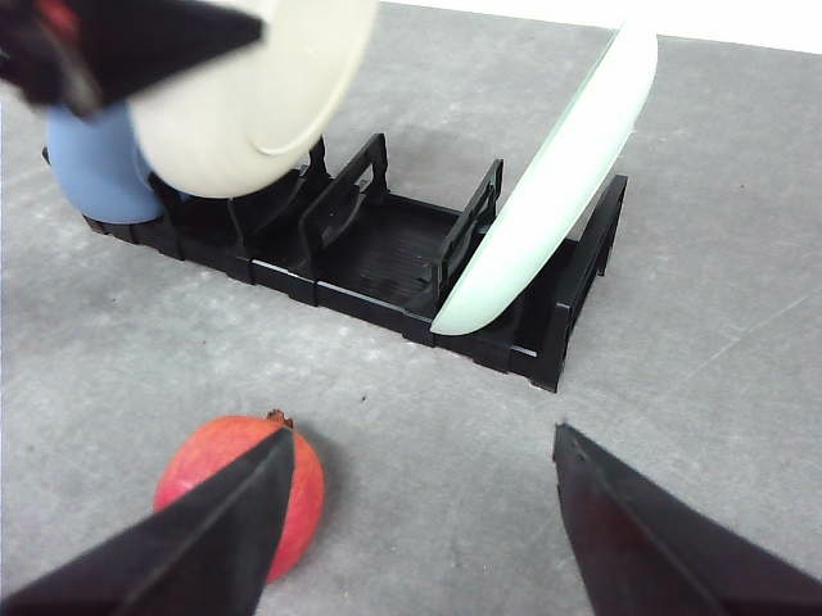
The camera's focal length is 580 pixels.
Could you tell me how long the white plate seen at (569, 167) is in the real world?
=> approx. 16.3 centimetres
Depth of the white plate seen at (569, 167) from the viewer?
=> approx. 23.7 centimetres
